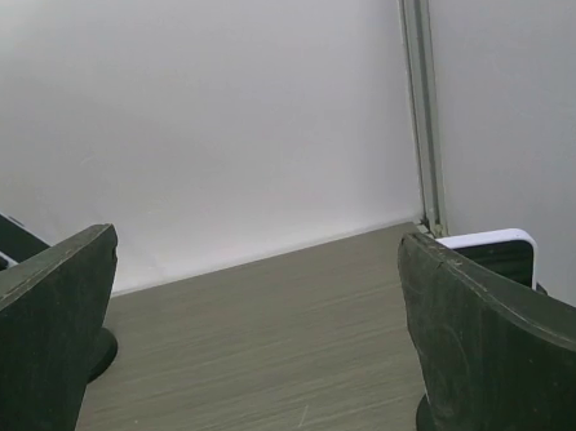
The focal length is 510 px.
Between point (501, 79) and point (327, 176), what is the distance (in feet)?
1.065

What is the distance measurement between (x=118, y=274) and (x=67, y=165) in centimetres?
20.1

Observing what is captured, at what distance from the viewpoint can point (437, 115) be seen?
744 millimetres

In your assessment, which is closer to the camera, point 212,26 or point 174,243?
point 212,26

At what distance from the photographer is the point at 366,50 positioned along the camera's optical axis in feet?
2.376

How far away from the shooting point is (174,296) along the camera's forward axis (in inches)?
30.31

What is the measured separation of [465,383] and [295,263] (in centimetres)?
68.2

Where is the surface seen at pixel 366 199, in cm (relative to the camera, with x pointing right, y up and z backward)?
(12.7, 2.7, -83.4)

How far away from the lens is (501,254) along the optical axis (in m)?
0.335

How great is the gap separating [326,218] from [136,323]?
33.7cm

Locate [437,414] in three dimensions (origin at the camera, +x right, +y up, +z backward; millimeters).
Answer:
(34, -46, -121)

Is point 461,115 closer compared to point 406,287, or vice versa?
point 406,287

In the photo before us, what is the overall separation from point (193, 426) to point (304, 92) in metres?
0.465

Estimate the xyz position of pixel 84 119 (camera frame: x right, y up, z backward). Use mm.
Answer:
(-292, 138, -704)

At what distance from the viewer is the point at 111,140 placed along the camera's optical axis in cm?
72.4

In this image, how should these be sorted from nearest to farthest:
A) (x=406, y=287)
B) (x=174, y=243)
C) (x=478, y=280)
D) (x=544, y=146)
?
(x=478, y=280) → (x=406, y=287) → (x=544, y=146) → (x=174, y=243)

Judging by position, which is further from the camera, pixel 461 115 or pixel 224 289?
pixel 224 289

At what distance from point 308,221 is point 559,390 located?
0.765 metres

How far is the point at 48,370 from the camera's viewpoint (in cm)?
10.4

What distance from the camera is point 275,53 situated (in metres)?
0.705

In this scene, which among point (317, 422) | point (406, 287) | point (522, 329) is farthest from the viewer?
point (317, 422)

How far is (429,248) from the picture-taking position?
127 mm

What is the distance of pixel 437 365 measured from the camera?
0.119m
